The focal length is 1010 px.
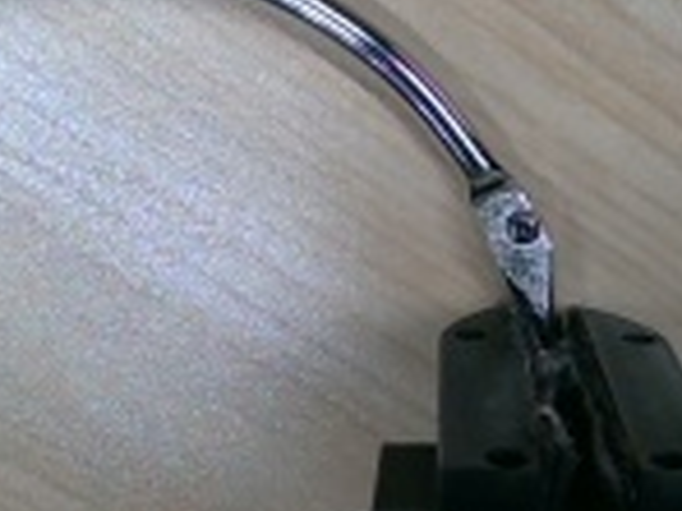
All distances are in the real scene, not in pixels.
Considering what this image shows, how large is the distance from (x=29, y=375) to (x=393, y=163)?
0.04 metres

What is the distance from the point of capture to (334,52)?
99 mm

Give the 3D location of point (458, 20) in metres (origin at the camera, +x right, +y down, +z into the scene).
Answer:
(0.011, -0.022, 0.097)

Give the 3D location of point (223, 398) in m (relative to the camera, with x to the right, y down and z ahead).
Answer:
(-0.012, 0.015, 0.109)

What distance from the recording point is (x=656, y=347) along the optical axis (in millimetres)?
85

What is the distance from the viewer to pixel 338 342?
10.6 centimetres

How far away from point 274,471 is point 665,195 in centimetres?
5.1

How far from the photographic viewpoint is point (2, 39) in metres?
0.10

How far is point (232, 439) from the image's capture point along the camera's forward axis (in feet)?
0.36

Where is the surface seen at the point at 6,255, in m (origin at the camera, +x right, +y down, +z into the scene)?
(-0.034, 0.000, 0.107)

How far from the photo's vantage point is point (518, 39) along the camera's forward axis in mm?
97

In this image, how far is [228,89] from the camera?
101mm

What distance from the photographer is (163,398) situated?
109 mm

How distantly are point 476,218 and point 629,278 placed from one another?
0.056 ft

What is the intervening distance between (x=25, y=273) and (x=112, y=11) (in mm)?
28

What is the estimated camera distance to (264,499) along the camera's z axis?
111 millimetres

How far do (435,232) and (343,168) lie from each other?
0.44 inches

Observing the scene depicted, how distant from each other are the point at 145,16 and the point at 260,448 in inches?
1.79
